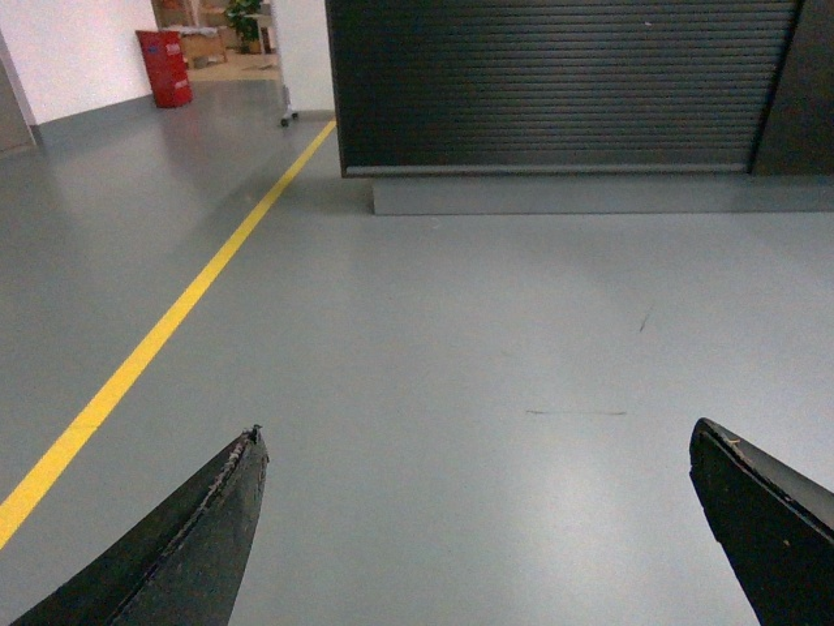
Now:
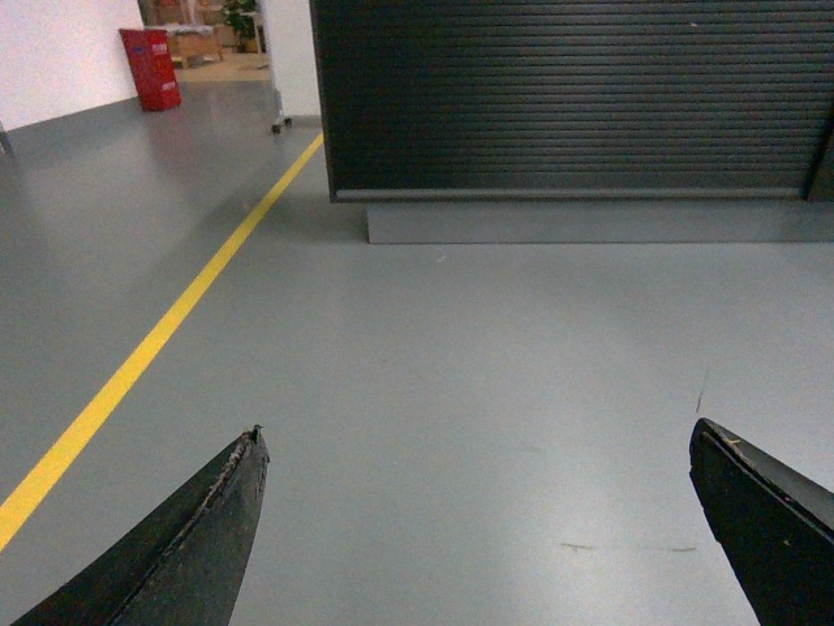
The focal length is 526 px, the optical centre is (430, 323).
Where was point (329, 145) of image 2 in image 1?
[340, 127]
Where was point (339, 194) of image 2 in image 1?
[349, 171]
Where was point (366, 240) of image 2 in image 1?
[372, 213]
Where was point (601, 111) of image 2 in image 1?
[575, 97]
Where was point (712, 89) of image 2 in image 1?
[669, 77]
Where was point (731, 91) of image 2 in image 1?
[686, 80]
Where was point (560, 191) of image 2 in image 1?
[542, 167]
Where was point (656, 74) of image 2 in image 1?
[621, 65]
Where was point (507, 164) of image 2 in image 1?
[495, 144]
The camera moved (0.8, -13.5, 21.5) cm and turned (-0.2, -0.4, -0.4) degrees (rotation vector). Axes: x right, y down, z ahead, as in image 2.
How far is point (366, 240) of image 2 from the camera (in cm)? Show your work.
Match in image 1: (372, 213)
Lens distortion: small
Corrected for the turn = (372, 213) rotated by (0.2, 0.4, 0.4) degrees = (376, 211)
Shift in y = 211 − 240 = -29 px
Pixels from centre = 211 − 323 = -112 px
Depth = (focal length × move down − pixels from centre × move ahead) / shift = (526 × (-13.5) − (-112) × 21.5) / (-29) = (-7101 − (-2408)) / (-29) = -4693 / (-29) = 161.8 cm
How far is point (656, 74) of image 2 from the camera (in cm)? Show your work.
Match in image 1: (621, 65)
Lens distortion: small
Corrected for the turn = (621, 65) rotated by (0.2, 0.4, 0.4) degrees = (627, 63)
Shift in x = 627 − 656 = -29 px
Pixels from centre = 627 − 430 = 197 px
Depth = (focal length × move right − pixels from centre × move ahead) / shift = (526 × 0.8 − 197 × 21.5) / (-29) = (420.8 − 4235.5) / (-29) = -3814.7 / (-29) = 131.5 cm
